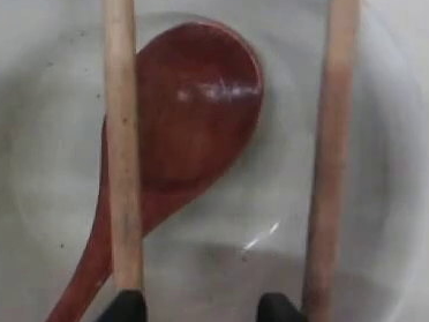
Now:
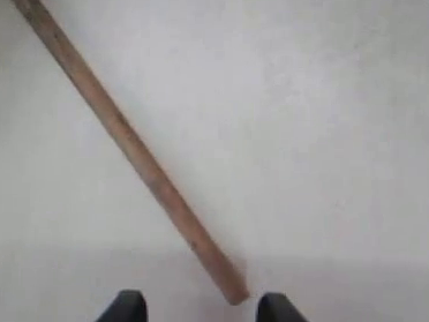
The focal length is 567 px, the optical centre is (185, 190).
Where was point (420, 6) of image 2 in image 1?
out of view
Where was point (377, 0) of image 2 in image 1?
out of view
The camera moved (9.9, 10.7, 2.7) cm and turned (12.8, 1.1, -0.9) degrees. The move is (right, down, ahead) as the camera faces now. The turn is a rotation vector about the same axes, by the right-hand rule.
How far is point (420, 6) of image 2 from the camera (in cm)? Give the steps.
In image 1: out of view, so can't triangulate
Depth ≈ 14.8 cm
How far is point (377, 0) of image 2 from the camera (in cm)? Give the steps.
In image 1: out of view, so can't triangulate
Depth ≈ 14.9 cm
